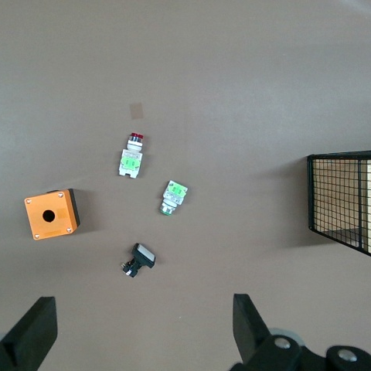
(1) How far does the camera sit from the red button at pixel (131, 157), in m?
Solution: 0.558 m
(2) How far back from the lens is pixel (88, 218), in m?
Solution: 0.584 m
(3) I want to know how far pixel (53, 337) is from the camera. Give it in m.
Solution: 0.140 m
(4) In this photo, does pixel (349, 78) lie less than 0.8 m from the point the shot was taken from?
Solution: yes
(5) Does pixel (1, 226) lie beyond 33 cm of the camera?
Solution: yes
